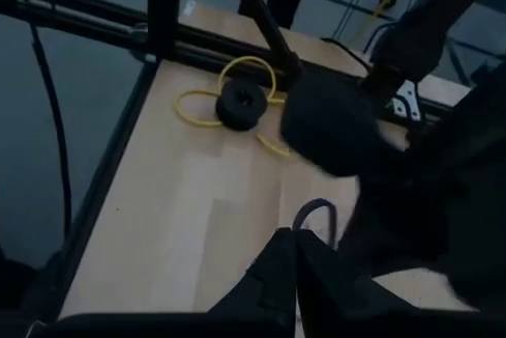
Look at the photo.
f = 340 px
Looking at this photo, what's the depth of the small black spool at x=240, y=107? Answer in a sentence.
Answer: The distance between the lens and the small black spool at x=240, y=107 is 0.460 meters.
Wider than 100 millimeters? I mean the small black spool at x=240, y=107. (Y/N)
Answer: N
